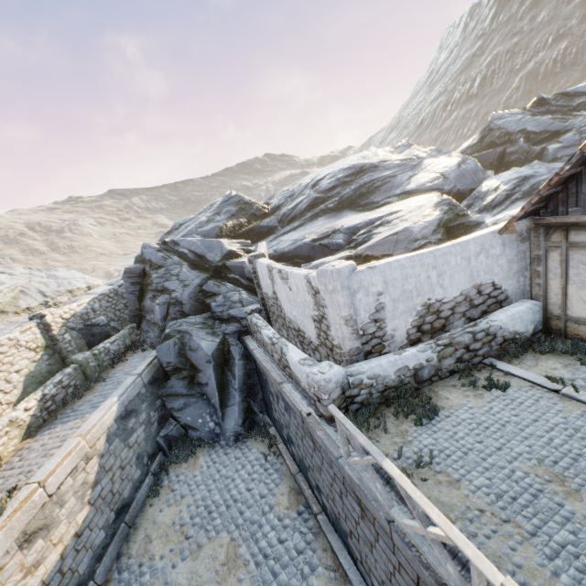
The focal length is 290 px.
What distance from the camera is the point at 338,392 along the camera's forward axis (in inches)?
246

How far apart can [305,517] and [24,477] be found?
288 inches

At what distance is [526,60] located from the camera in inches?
2729

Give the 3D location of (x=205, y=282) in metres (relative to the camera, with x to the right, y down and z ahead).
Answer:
(-4.11, -0.49, 13.76)

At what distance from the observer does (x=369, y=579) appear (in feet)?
19.2

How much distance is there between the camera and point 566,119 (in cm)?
1833

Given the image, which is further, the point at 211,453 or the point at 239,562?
the point at 211,453

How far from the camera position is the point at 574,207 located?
581 cm

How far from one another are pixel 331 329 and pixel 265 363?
146 inches

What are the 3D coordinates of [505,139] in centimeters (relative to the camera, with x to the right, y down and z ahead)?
(1497, -1079, 2061)

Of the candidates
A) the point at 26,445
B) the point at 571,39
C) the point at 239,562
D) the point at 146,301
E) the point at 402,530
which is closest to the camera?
the point at 402,530

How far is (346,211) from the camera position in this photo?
60.9 feet

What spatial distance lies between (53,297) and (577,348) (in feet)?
76.7

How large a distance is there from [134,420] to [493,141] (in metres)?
28.1

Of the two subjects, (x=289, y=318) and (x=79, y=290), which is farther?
(x=79, y=290)

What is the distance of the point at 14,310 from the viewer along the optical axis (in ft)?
52.0

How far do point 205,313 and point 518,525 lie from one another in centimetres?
1168

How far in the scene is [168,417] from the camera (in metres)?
12.5

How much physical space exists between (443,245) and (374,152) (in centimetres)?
1913

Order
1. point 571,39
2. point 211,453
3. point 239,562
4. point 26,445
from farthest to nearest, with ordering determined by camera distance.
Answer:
point 571,39, point 211,453, point 26,445, point 239,562

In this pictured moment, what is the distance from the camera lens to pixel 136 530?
8906 mm

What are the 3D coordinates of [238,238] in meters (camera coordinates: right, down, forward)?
(-3.72, -3.72, 19.98)

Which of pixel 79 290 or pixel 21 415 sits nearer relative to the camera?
pixel 21 415
